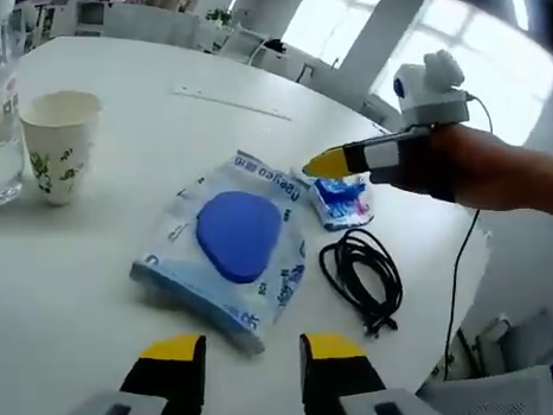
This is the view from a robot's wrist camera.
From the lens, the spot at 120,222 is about 0.174 meters away.
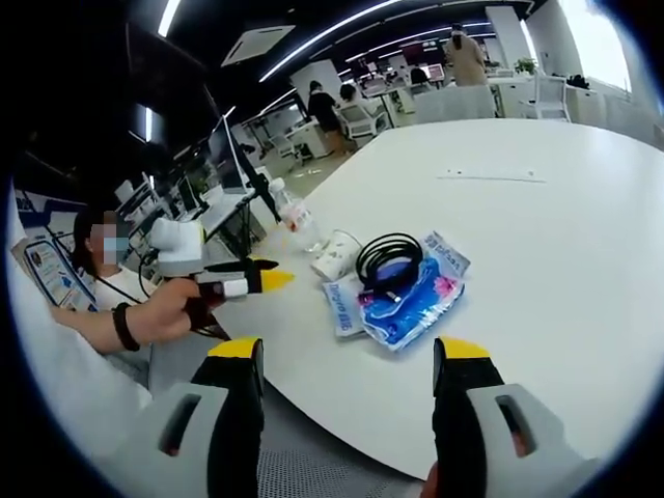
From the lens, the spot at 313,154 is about 4.395 meters away.
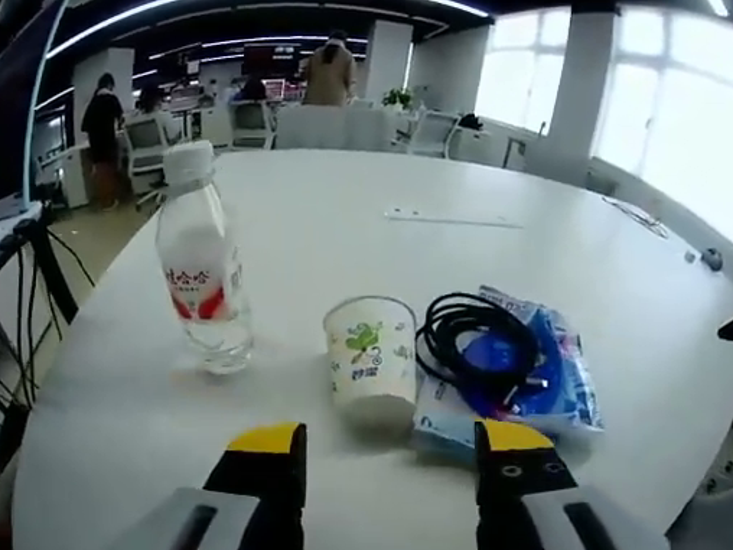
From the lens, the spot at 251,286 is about 0.327 meters away.
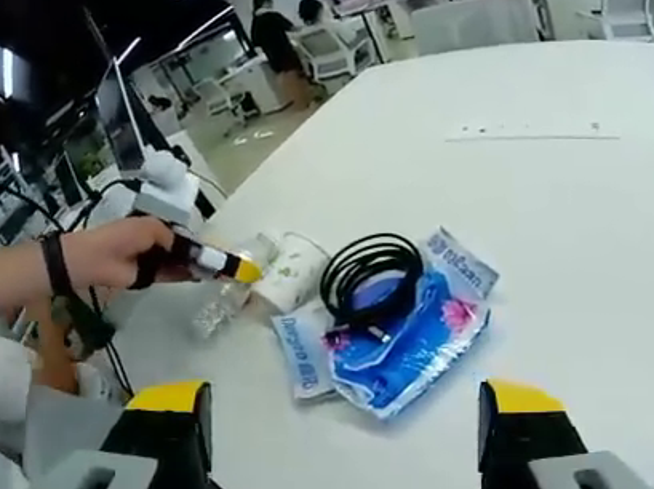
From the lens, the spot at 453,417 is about 0.224 meters away.
